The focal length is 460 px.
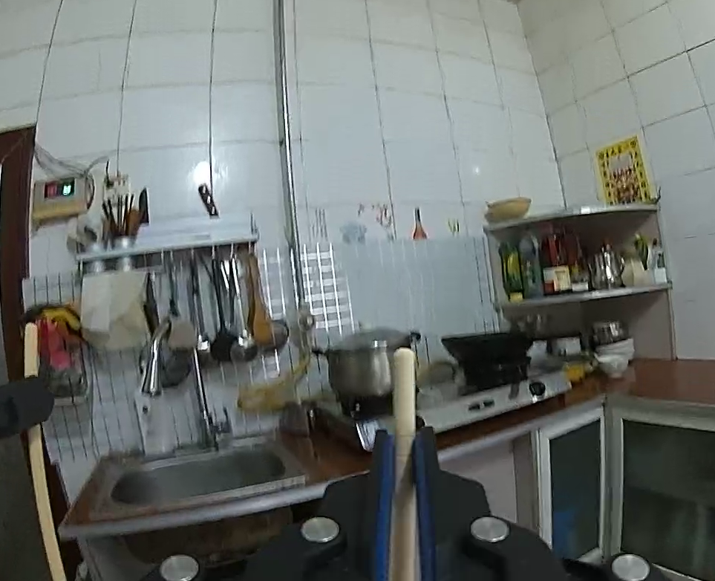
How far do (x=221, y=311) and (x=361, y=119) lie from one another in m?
0.914

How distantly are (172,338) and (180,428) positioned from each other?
0.361 metres

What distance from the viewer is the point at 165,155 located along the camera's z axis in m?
1.426

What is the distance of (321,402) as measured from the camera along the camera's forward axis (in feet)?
4.514

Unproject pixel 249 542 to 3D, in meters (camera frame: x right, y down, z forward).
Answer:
(-0.263, 0.577, 0.927)

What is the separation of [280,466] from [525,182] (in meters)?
1.640

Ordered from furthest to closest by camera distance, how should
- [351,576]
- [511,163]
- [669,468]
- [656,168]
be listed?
[511,163]
[656,168]
[669,468]
[351,576]

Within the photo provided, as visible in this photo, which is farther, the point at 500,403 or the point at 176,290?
the point at 176,290

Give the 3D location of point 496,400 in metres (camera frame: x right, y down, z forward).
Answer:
(0.380, 0.302, 1.192)

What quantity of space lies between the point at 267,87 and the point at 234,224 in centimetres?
56.0

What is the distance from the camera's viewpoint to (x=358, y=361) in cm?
120.6

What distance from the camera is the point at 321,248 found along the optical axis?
1.592 metres

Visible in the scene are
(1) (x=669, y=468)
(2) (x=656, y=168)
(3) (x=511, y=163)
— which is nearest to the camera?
(1) (x=669, y=468)

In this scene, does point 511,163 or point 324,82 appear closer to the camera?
point 324,82

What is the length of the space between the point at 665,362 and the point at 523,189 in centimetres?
100.4

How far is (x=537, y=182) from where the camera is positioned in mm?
2024

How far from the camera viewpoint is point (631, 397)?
1.170 meters

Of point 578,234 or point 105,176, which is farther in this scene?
point 578,234

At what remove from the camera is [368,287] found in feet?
5.414

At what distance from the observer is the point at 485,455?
1162 millimetres

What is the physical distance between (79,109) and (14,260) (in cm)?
56.1

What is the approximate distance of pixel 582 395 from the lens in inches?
51.21

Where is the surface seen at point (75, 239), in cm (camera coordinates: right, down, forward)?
(-88.7, -17.2, 123.2)
